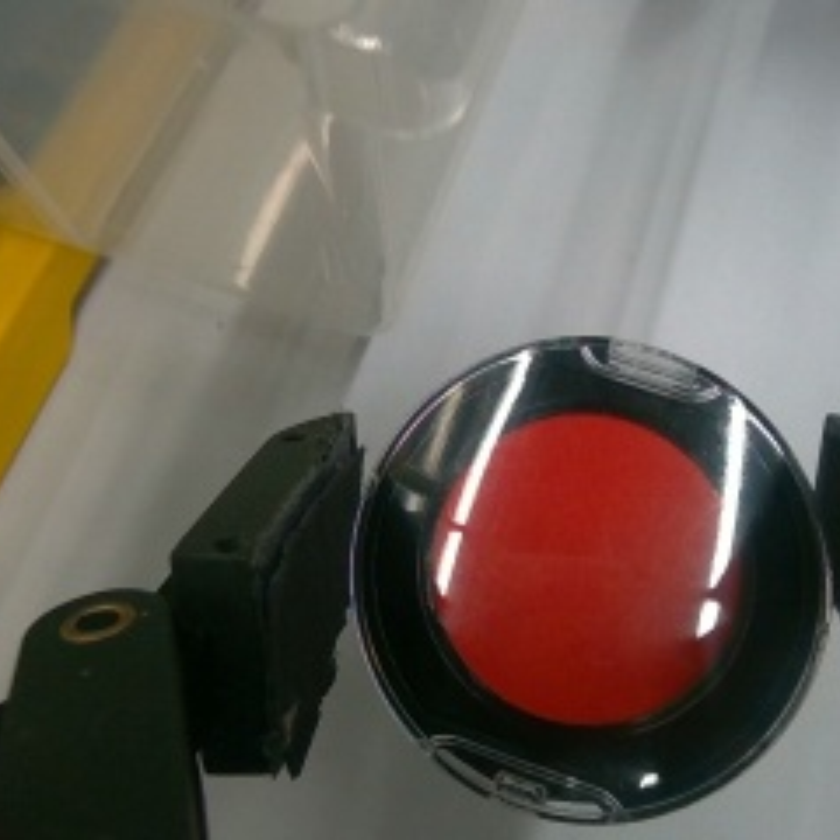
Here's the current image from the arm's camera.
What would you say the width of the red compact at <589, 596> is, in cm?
about 5.3 centimeters
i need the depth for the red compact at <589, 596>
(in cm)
about 8.5 centimeters
